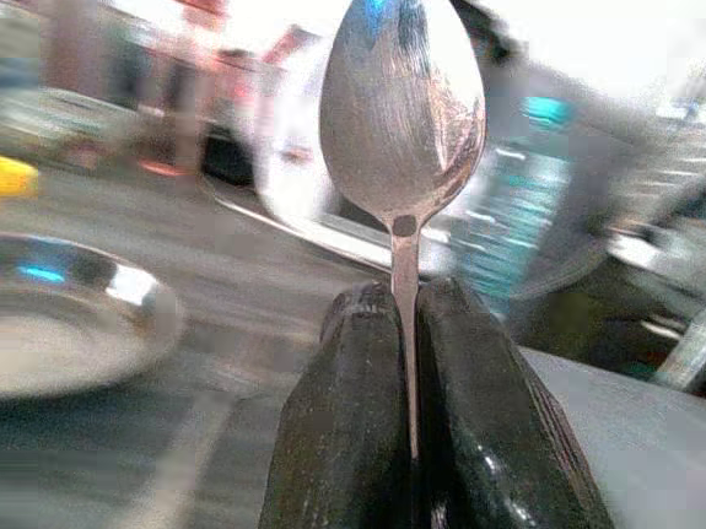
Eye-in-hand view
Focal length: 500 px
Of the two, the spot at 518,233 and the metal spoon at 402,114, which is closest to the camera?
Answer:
The metal spoon at 402,114.
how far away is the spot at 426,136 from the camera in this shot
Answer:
11.4 centimeters.
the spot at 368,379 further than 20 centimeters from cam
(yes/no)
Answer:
No.
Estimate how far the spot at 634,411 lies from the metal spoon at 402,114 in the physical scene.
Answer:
46.1 centimeters.
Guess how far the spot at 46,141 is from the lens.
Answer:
51.6 centimeters.
